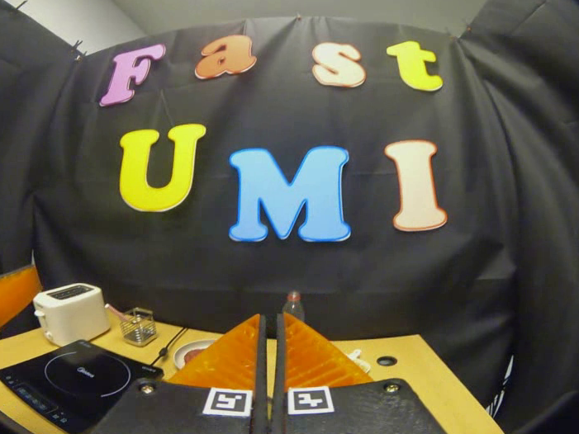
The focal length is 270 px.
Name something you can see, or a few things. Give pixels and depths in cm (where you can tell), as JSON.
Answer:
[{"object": "bottle", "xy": [294, 305], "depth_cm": 61.2}, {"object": "table", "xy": [441, 391]}, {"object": "small glass jar", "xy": [138, 325]}, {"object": "cooktop", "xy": [78, 384]}, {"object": "white toaster", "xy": [71, 311], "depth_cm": 46.1}]

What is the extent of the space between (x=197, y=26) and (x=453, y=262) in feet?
4.73

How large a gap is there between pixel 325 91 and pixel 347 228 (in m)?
0.50

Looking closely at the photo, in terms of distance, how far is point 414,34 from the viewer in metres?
0.74

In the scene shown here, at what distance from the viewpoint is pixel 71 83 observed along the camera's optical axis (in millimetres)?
724

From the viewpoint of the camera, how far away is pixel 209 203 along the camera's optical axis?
2.525 feet

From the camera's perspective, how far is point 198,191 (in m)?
0.78

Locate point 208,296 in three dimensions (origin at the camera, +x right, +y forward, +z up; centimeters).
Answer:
(-24.5, 75.4, -28.2)

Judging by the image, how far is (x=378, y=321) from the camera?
698mm

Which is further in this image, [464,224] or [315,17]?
[315,17]

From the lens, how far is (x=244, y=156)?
2.529ft

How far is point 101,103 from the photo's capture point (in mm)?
779

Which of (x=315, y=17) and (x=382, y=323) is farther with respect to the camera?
(x=315, y=17)

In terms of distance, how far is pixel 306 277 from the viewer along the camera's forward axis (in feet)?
2.41

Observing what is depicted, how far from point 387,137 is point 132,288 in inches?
39.30

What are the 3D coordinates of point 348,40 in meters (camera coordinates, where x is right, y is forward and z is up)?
(0.245, 0.777, 0.760)

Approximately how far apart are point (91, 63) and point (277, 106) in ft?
3.13

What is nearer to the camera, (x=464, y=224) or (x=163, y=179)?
(x=464, y=224)
